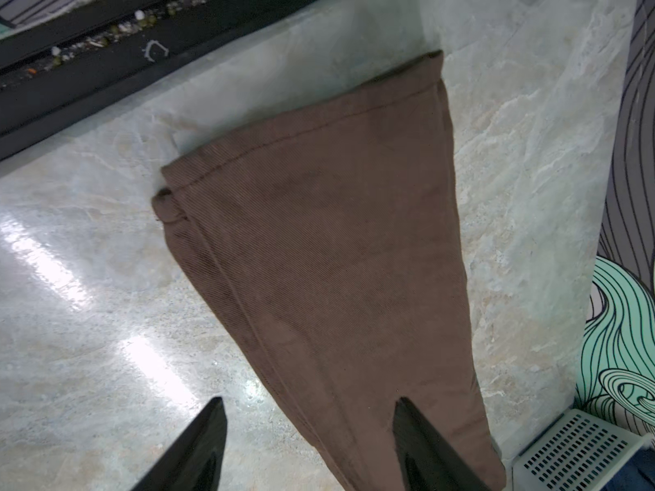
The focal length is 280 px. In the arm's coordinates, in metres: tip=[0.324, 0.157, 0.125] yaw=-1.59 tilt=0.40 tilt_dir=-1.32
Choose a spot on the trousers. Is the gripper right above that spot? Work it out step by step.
Trousers: pixel (326, 255)
Going straight down, the gripper lands at: (246, 277)
Gap right in the image ≈ 0.059 m
Gap up in the image ≈ 0.008 m
Image right, in the arm's axes = (cos(yaw), sin(yaw)) = (cos(-1.59), sin(-1.59)) = (-0.019, -1.000)
Image up, in the arm's axes = (-sin(yaw), cos(yaw)) = (1.000, -0.019)
Move = gap right · image right + gap up · image up = 0.059 · (-0.019, -1.000) + 0.008 · (1.000, -0.019) = (0.007, -0.059) m
Goal = tip + move = (0.324, 0.157) + (0.007, -0.059) = (0.331, 0.098) m
Length of the move = √(0.007² + (-0.059)²) = 0.059 m
Lined up (within 0.02 m)? 0.059 ≥ 0.02, so no
